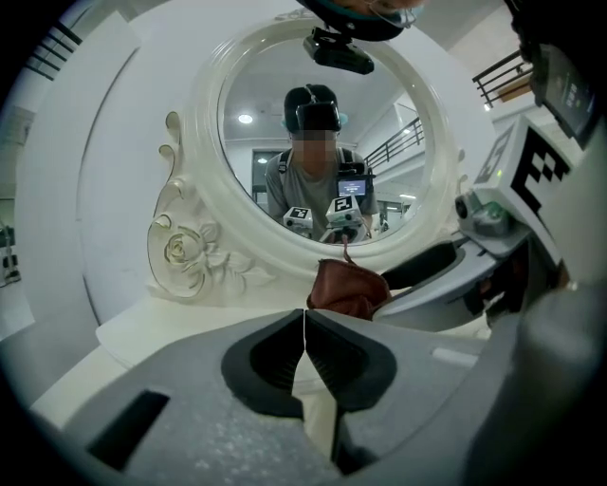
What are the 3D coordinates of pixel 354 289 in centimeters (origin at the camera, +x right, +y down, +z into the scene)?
(4.8, 4.7, 13.1)

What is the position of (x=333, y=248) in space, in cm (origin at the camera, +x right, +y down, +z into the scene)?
(3.9, 0.9, 19.3)

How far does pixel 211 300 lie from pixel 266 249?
12.8 cm

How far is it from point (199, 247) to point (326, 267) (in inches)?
6.89

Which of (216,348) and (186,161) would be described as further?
(186,161)

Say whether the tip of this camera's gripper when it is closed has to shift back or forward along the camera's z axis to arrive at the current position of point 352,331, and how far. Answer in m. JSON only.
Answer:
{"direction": "back", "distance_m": 0.041}

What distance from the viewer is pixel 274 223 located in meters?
0.183

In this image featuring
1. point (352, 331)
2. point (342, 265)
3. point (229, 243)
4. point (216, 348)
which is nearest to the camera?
point (216, 348)

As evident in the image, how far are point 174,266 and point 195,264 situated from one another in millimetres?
39

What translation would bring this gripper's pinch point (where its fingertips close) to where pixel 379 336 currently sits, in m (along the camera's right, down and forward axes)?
(0.030, -0.005, -0.050)

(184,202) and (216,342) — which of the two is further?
(184,202)

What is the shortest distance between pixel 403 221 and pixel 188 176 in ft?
1.186

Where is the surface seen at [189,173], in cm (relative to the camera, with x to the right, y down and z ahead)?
(-16.6, -9.8, 16.1)

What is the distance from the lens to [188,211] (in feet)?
0.558

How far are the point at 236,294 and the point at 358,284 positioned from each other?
174mm

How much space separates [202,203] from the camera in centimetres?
17.0

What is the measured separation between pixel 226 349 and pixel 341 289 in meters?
0.110

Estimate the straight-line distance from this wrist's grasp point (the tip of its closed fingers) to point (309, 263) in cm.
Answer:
8.0

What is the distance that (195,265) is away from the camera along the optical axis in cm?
17.7

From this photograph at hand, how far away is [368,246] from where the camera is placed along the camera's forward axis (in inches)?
8.10

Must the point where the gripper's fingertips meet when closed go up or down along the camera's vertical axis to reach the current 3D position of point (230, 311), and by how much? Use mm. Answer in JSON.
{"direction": "down", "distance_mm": 56}

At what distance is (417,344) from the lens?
0.047 m

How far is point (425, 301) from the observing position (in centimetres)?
7.3

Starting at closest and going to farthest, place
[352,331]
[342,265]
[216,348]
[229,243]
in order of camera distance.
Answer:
[216,348] < [352,331] < [342,265] < [229,243]

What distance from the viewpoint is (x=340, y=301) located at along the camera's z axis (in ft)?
0.436

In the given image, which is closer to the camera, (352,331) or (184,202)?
(352,331)

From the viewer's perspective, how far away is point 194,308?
18.7cm
